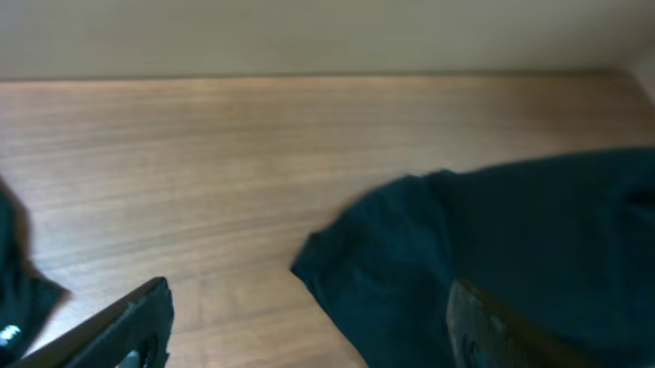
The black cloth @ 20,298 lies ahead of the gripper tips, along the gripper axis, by 179 millimeters.
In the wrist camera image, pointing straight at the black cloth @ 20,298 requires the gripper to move down.
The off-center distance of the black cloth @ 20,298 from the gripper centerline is 274 millimeters left.
